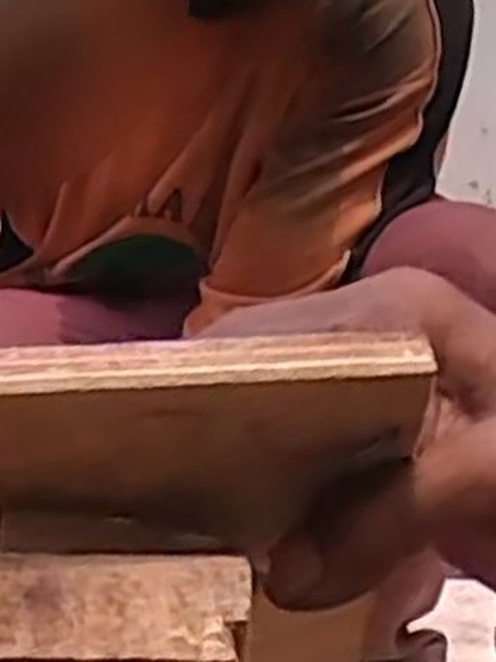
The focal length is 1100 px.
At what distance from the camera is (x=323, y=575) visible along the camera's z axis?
252 millimetres

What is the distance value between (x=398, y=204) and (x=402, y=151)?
3.5cm

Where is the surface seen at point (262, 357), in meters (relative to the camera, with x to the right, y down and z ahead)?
(0.003, 0.005, 0.229)

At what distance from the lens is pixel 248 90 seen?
745mm

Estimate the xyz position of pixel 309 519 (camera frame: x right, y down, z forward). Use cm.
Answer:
(1.4, 4.3, 25.8)

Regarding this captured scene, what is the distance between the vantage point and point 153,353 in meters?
0.228

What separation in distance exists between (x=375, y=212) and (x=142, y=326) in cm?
19.7

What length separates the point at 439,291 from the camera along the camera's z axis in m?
0.271

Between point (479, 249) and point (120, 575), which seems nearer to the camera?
point (120, 575)

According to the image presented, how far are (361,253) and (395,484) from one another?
1.509 feet

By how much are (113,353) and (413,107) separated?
513mm

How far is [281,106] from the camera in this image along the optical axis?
73.9 centimetres

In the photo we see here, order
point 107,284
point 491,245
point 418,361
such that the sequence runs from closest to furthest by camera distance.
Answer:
1. point 418,361
2. point 491,245
3. point 107,284

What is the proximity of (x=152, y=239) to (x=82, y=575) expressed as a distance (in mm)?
555

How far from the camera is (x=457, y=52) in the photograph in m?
0.732

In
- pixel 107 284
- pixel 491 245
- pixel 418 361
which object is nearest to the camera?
pixel 418 361

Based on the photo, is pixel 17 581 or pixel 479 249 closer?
pixel 17 581

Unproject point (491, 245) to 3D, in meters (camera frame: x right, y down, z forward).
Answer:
(0.143, -0.051, 0.651)

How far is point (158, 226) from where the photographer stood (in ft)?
2.532

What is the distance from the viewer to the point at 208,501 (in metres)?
0.261

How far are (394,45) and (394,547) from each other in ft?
1.660

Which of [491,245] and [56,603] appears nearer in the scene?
[56,603]

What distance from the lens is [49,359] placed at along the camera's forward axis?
22.6 cm
